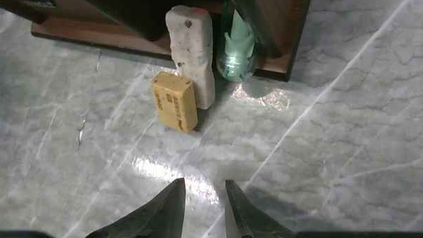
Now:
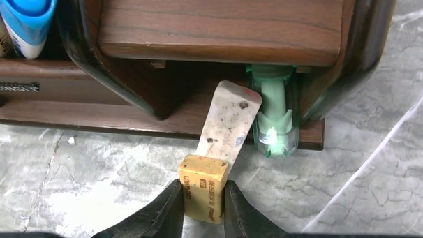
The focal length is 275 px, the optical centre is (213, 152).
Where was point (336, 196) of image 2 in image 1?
[352, 61]
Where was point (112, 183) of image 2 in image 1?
[144, 77]
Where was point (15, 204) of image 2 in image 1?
[75, 105]
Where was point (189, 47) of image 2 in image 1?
out of view
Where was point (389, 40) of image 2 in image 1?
out of view
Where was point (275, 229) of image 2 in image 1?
on the gripper
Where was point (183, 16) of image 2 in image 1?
out of view
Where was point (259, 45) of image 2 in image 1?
out of view
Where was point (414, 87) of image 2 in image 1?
out of view
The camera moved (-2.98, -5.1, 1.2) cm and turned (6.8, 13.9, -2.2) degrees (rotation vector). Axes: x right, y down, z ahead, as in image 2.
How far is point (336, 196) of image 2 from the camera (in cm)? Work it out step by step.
In image 1: (352, 61)
Lens distortion: small
With the camera's turn undone = (352, 61) rotated by (-6.8, -13.9, 2.2) degrees = (276, 106)
Shift in y = 106 − 196 = -90 px
Pixels from centre = 106 − 152 = -46 px
Depth = (focal length × move down − pixels from centre × move ahead) ÷ shift = (275 × (-5.1) − (-46) × 1.2) ÷ (-90) = (-1402.5 − (-55.2)) ÷ (-90) = -1347.3 ÷ (-90) = 15.0 cm
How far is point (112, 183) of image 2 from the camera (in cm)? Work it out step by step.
In image 1: (144, 77)
Lens distortion: small
With the camera's turn undone = (144, 77) rotated by (-6.8, -13.9, 2.2) degrees = (73, 102)
Shift in y = 102 − 183 = -81 px
Pixels from centre = 102 − 152 = -50 px
Depth = (focal length × move down − pixels from centre × move ahead) ÷ shift = (275 × (-5.1) − (-50) × 1.2) ÷ (-81) = (-1402.5 − (-60)) ÷ (-81) = -1342.5 ÷ (-81) = 16.6 cm
